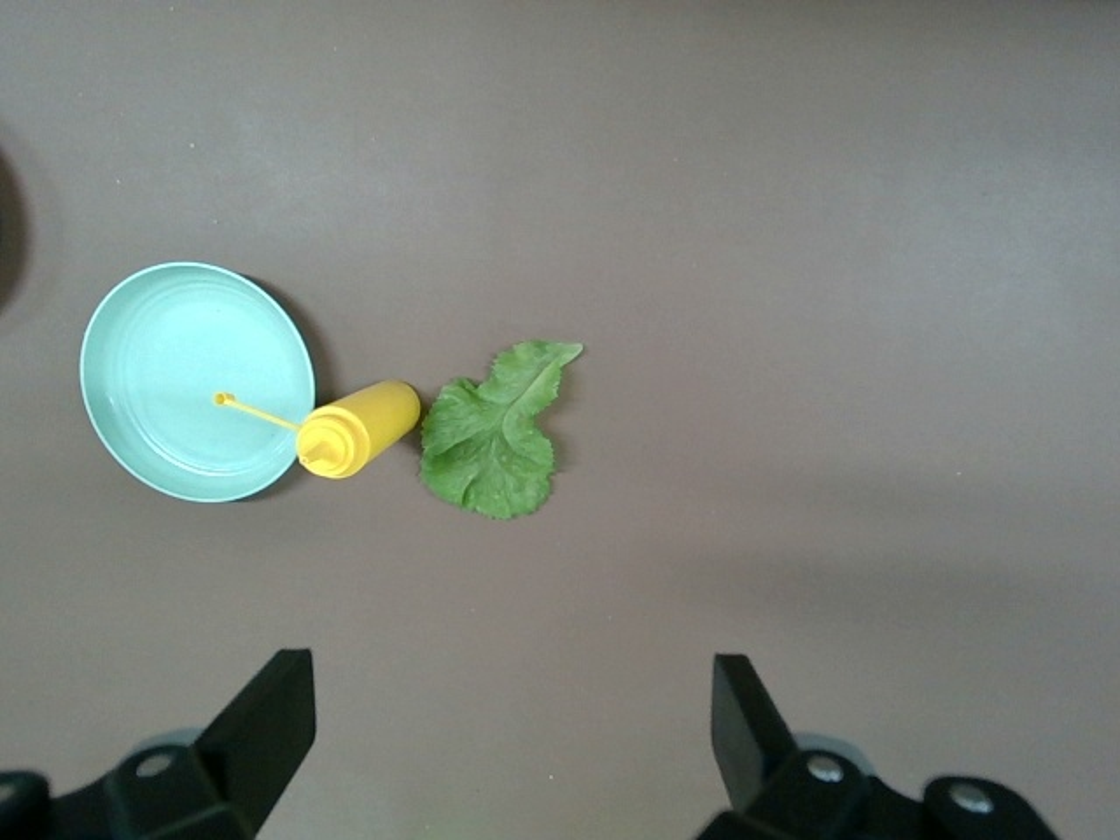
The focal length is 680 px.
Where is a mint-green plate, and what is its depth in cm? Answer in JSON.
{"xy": [184, 331], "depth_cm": 56.2}
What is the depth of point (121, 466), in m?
0.59
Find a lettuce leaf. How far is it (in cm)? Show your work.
Position in the image: (487, 462)
Edges: (474, 511), (511, 347)
Apparent size = √((511 − 474)² + (511 − 347)²) = 168 px
True size ≈ 14.2 cm
Distance = focal length × true size / apparent size = 680 × 14.2 / 168 = 57.5 cm
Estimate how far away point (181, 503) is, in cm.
59.7
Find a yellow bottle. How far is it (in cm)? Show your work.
Position in the image: (356, 427)
Edges: (337, 401), (378, 453)
Apparent size = √((378 − 337)² + (453 − 401)²) = 66 px
True size ≈ 4.4 cm
Distance = focal length × true size / apparent size = 680 × 4.4 / 66 = 45.3 cm
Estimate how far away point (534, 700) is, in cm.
61.2
